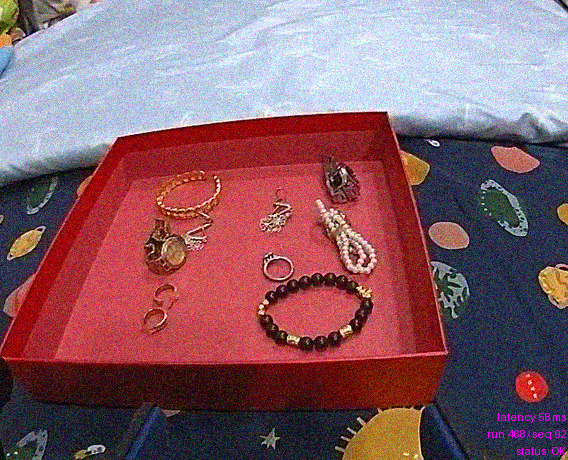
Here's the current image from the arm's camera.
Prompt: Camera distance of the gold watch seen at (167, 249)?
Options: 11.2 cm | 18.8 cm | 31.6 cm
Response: 31.6 cm

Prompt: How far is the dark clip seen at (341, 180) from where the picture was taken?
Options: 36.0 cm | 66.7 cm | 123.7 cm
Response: 36.0 cm

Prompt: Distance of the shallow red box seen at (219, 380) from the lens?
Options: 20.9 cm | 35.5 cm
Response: 20.9 cm

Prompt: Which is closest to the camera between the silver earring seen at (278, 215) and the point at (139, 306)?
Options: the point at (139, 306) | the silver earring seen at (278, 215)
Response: the point at (139, 306)

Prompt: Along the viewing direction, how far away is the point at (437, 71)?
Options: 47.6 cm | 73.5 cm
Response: 47.6 cm

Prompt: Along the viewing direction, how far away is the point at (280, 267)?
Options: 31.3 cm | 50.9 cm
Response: 31.3 cm

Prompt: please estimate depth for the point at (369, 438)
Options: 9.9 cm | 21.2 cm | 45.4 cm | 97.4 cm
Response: 21.2 cm

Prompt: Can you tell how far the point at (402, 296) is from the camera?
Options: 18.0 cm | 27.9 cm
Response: 27.9 cm

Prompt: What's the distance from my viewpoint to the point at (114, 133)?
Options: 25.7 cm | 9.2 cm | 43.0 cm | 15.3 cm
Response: 43.0 cm

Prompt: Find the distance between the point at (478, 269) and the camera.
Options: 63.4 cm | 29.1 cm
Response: 29.1 cm

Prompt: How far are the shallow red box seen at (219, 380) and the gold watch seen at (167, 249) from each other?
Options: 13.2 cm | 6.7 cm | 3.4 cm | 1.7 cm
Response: 13.2 cm

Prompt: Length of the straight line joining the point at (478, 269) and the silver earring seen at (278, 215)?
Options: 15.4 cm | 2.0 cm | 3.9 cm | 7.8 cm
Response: 15.4 cm

